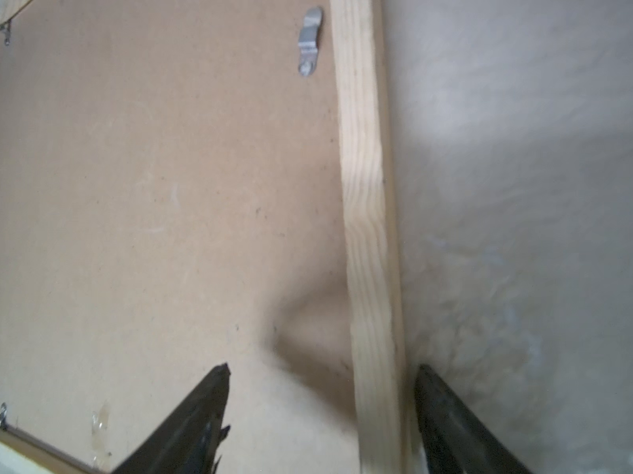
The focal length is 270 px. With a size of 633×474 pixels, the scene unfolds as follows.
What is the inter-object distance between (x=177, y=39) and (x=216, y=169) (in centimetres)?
7.4

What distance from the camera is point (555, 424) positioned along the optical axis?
0.080 metres

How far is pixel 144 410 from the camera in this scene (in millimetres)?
152

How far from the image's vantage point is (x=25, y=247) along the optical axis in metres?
0.212

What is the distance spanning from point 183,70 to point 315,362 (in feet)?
0.494

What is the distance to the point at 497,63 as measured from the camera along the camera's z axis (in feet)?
0.279

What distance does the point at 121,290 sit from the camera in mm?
160

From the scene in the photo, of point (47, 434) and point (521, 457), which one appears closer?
point (521, 457)

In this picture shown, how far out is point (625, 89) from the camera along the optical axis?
0.073m

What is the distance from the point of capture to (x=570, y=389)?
7.8cm

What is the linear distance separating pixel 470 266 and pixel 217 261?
10.7cm

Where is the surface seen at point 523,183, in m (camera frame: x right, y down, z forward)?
(0.066, -0.016, 0.083)

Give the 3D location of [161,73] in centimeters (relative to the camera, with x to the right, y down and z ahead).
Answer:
(-8.5, -8.4, 14.7)

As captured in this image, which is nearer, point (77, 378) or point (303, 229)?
point (303, 229)

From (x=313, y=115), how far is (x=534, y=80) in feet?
0.243

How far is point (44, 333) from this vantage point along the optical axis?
0.198m
